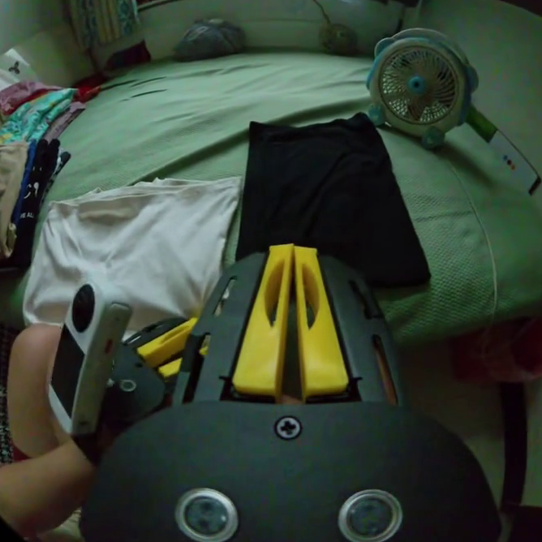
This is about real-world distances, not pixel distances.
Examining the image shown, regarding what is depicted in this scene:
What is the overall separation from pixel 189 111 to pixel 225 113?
0.14 meters

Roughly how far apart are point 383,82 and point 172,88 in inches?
34.95

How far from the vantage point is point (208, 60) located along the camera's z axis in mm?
987

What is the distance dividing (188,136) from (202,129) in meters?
0.05

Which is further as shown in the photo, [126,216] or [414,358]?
[414,358]

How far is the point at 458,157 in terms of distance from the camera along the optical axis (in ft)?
1.55

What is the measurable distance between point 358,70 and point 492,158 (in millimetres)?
793

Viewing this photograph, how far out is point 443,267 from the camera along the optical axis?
1.132 ft

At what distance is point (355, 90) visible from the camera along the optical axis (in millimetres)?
689

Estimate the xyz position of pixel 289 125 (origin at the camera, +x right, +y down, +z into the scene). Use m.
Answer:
(0.040, -0.381, 0.521)

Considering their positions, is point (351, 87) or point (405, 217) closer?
point (405, 217)

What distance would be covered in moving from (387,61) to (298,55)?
91.7 centimetres

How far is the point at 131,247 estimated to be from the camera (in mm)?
390

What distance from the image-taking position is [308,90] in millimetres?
683

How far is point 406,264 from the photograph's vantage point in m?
0.34

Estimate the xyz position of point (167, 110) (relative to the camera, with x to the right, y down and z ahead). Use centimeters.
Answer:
(-38.4, -55.2, 64.4)

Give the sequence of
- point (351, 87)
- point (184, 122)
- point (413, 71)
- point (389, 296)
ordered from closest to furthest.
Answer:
point (389, 296) < point (413, 71) < point (184, 122) < point (351, 87)

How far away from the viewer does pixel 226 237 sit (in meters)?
0.39

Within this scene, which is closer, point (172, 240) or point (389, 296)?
point (389, 296)

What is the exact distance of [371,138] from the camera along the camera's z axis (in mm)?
460

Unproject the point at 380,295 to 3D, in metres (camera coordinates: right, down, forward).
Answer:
(0.176, 0.042, 0.339)

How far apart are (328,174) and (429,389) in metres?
0.89

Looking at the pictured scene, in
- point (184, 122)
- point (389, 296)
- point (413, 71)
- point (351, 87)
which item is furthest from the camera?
point (351, 87)
